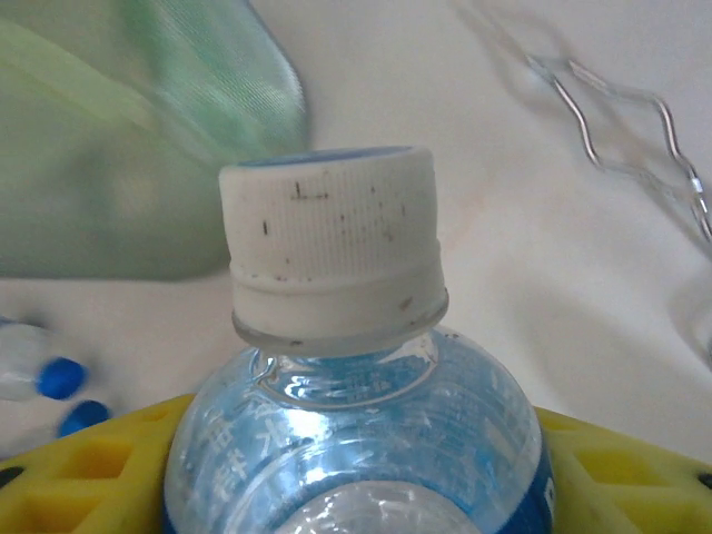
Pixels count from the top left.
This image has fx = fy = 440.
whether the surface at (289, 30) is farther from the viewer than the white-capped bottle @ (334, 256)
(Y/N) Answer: Y
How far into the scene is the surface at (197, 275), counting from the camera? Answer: Roughly 32.5 centimetres.
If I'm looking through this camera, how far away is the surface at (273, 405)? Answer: Maybe 6.7 centimetres.
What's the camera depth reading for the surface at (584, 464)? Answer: Close to 7.0 centimetres.
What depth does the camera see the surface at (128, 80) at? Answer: Maybe 15.5 centimetres.
